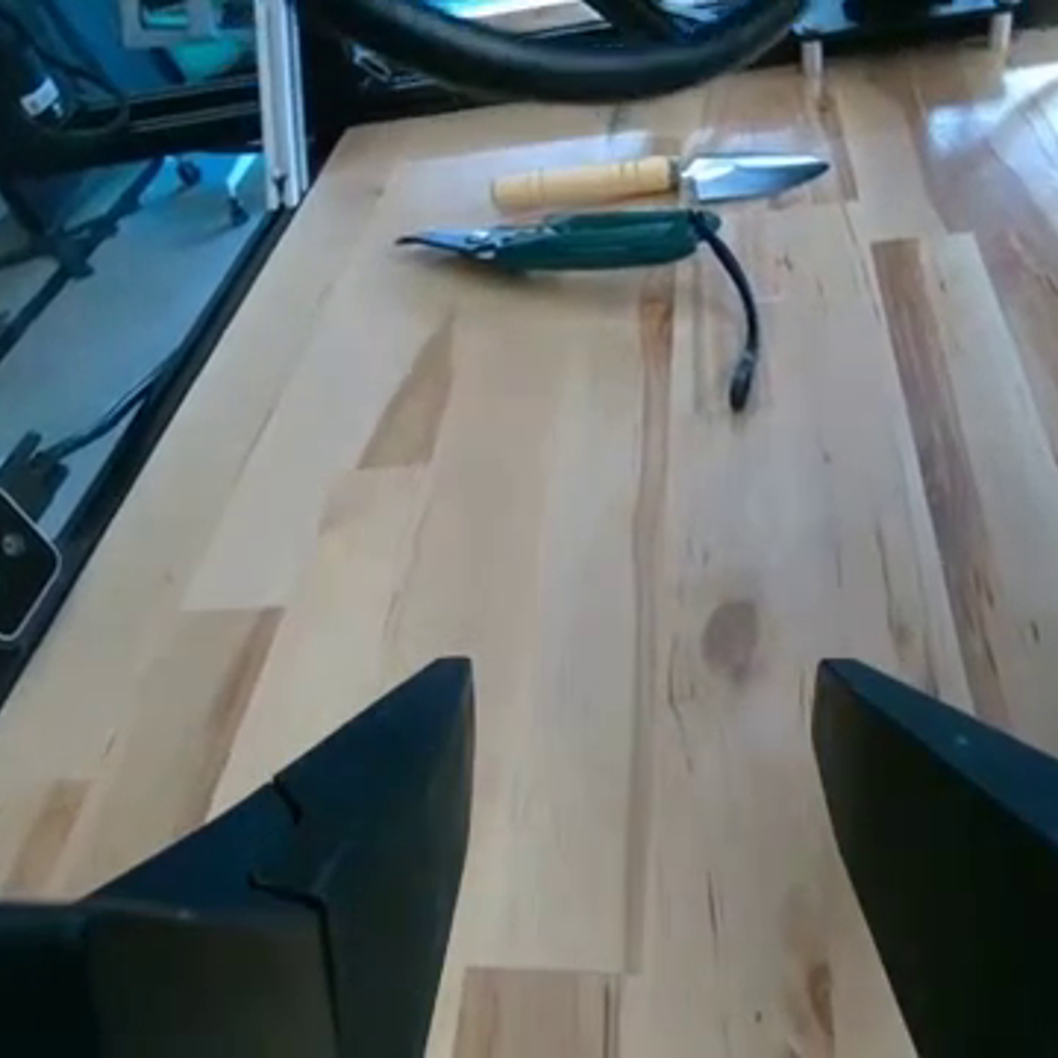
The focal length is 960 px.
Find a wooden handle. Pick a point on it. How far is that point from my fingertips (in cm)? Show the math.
Where the fingertips would meet: at (664, 691), depth ≈ 10.9 cm
Wooden handle: at (589, 186), depth ≈ 49.1 cm
Ahead = object depth - fingertip depth = 49.1 - 10.9 = 38.2 cm
Right of the fingertips ≈ -0.1 cm
Down from the fingertips ≈ -19.5 cm
Distance = √(ahead² + right² + down²) = √(38.2² + (-0.1)² + (-19.5)²) = 42.9 cm
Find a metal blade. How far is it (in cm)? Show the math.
Location: (724, 177)
Edges: (683, 179), (812, 179)
Apparent size = 812 - 683 = 129 px
Actual size ≈ 6.6 cm
Distance from the camera = focal length · actual size / apparent size = 960 · 6.6 / 129 = 49.1 cm
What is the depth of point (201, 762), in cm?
29.3
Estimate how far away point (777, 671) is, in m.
0.28
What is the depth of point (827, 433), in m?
0.35
